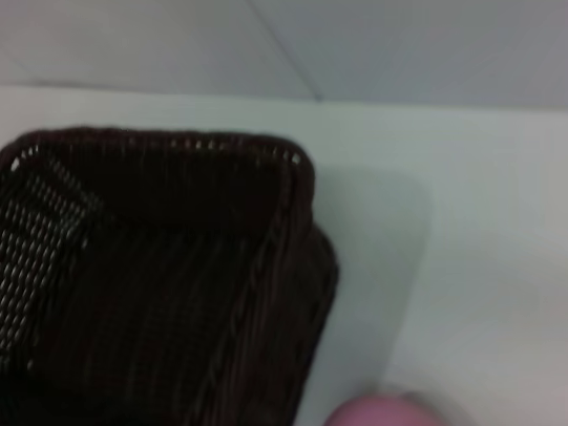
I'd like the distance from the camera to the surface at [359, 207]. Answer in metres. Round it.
0.47
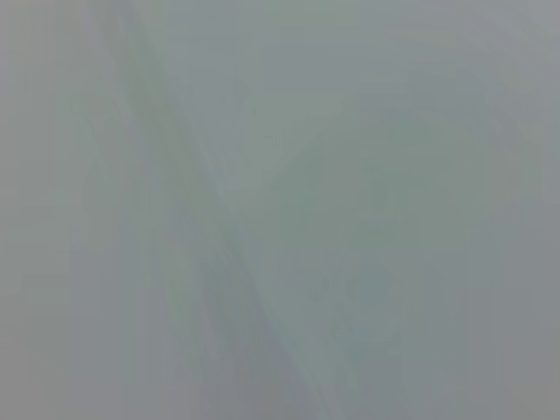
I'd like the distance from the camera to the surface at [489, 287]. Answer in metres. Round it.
0.32
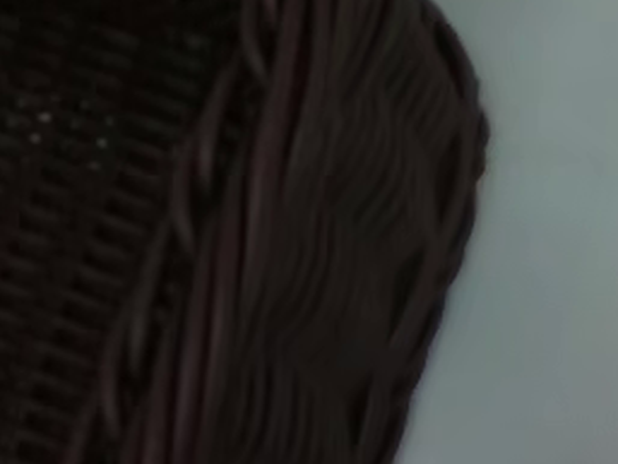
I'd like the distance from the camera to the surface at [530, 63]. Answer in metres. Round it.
0.33
